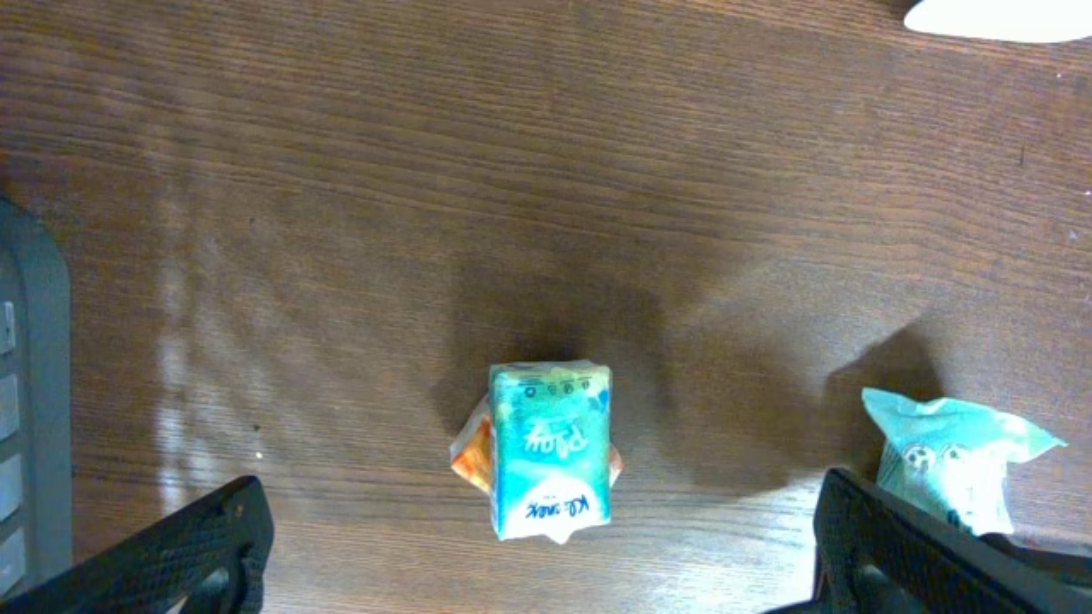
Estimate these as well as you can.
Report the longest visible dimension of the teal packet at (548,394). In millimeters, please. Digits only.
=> 79
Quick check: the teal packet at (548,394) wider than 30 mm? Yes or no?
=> Yes.
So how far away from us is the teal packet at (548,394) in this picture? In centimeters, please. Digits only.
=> 23.7
